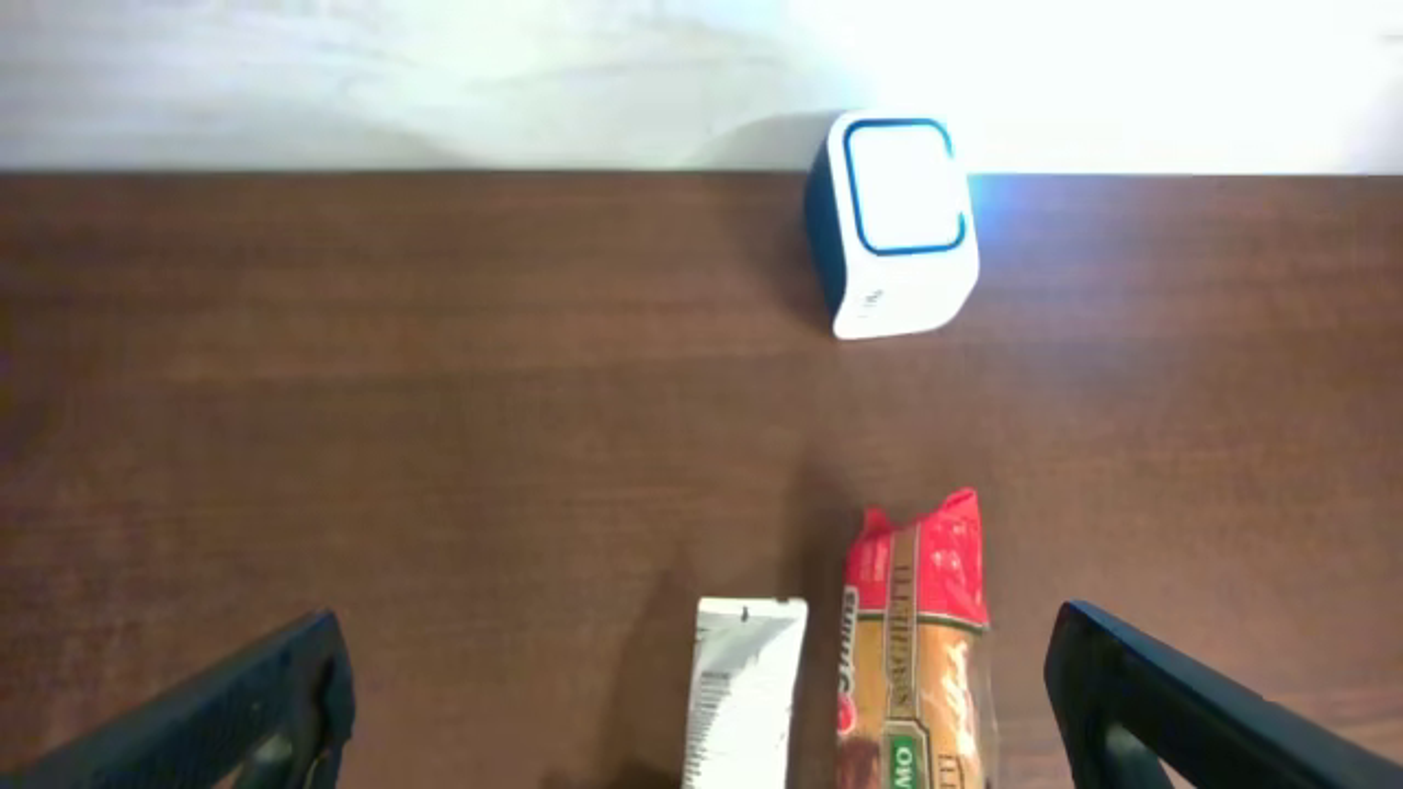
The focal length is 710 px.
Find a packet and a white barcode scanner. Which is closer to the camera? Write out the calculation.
Packet: pixel (913, 687), depth ≈ 34.4 cm
White barcode scanner: pixel (888, 218), depth ≈ 44.2 cm
Comparison: 34.4 < 44.2
Closer: packet
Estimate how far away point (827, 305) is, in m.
0.494
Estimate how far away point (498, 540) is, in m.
0.394
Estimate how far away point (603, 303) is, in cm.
46.7
